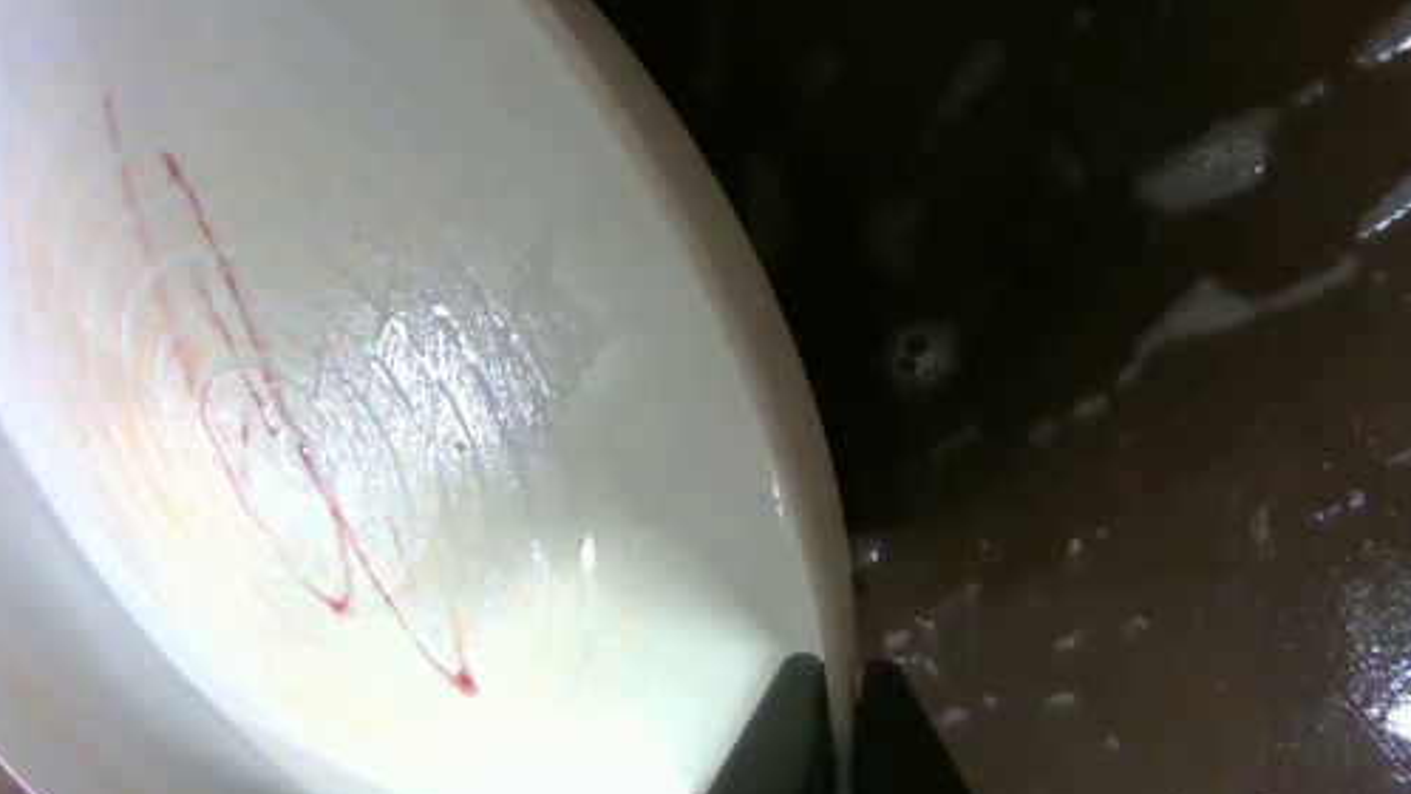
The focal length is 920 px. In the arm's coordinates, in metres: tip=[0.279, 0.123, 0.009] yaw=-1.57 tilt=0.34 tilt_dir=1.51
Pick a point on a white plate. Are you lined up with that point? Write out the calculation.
White plate: pixel (398, 551)
Where the gripper would land: (883, 612)
Gap right in the picture ≈ -0.070 m
Gap up in the picture ≈ -0.006 m (measured parallel to the ground, though from here the point appears above the landing spot)
Picture right, in the arm's axes = (cos(yaw), sin(yaw)) = (cos(-1.57), sin(-1.57)) = (0.001, -1.000)
Picture up, in the arm's axes = (-sin(yaw), cos(yaw)) = (1.000, 0.001)
Move = gap right * picture right + gap up * picture up = -0.070 * (0.001, -1.000) + (-0.006) * (1.000, 0.001) = (-0.006, 0.070) m
New position = tip + move = (0.279, 0.123) + (-0.006, 0.070) = (0.273, 0.193) m
Distance to move = sqrt((-0.006)^2 + 0.070^2) = 0.070 m
Lined up (within 0.02 m)? 0.070 >= 0.02, so no
